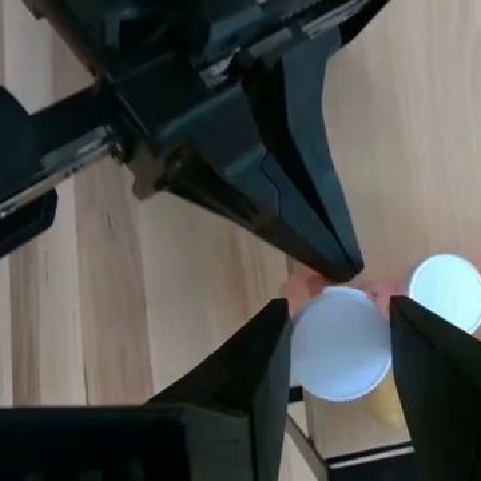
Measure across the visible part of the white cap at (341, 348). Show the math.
Real size ~ 2.9 cm
Opposite edges: (341, 287), (341, 401)
Size in pixels = 401 - 287 = 114 px
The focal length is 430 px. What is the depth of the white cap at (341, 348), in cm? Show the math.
Distance from the camera = focal length * real size / size in pixels = 430 * 2.9 / 114 = 10.9 cm
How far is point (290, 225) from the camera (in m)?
0.147
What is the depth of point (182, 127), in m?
0.109
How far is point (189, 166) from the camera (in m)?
0.136
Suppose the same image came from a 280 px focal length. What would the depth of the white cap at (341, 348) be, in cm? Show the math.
Distance from the camera = focal length * real size / size in pixels = 280 * 2.9 / 114 = 7.1 cm
